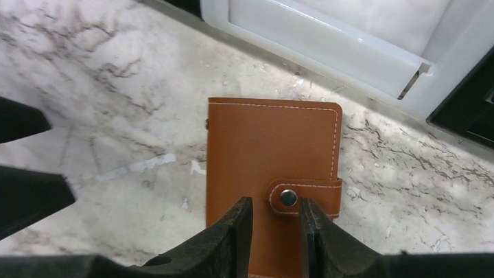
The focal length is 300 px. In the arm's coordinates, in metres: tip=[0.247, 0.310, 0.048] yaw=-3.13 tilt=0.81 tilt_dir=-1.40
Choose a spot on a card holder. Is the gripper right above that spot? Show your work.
Card holder: pixel (274, 137)
Going straight down, the gripper lands at: (280, 198)
Offset right in the picture: about -0.004 m
Offset up in the picture: about 0.033 m
Picture right, in the arm's axes = (cos(yaw), sin(yaw)) = (cos(-3.13), sin(-3.13)) = (-1.000, -0.012)
Picture up, in the arm's axes = (-sin(yaw), cos(yaw)) = (0.012, -1.000)
Move = offset right * picture right + offset up * picture up = -0.004 * (-1.000, -0.012) + 0.033 * (0.012, -1.000) = (0.004, -0.033) m
Goal = tip + move = (0.247, 0.310) + (0.004, -0.033) = (0.251, 0.277) m
Distance to move = sqrt(0.004^2 + (-0.033)^2) = 0.033 m
Lined up (within 0.02 m)? 0.033 >= 0.02, so no
